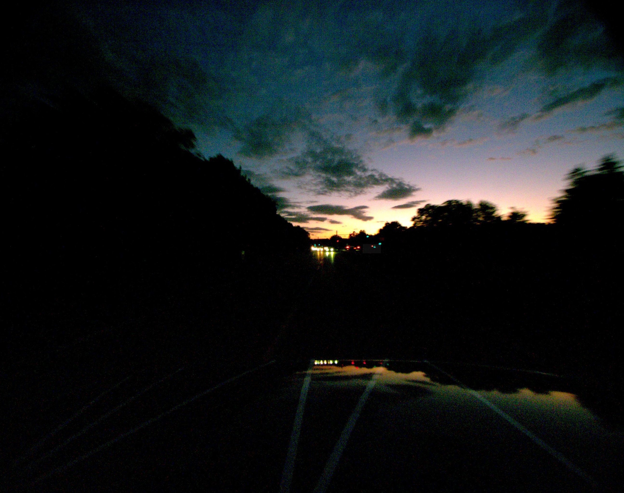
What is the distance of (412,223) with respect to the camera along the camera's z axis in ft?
196

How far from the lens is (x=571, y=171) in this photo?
25.5 metres

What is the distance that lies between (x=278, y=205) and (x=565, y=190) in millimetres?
54806

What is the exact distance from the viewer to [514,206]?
42421 mm

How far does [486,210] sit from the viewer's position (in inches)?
1856

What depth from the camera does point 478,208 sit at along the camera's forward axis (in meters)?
49.7

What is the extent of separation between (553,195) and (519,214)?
50.3 ft

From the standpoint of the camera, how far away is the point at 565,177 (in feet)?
85.2

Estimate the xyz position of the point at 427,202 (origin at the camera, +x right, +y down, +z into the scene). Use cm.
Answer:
(3130, -1272, 6004)

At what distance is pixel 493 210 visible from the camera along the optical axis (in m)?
46.3

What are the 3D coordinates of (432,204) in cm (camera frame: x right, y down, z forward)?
(3119, -1169, 5732)

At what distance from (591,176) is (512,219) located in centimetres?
2015

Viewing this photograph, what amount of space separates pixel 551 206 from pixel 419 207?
93.2 feet

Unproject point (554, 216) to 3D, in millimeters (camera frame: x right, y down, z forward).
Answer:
(34766, -4689, 31583)

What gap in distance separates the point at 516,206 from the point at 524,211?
5.22 ft

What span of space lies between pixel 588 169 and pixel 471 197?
95.6 feet

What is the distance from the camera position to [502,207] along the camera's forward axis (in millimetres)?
44832

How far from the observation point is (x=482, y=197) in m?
48.7
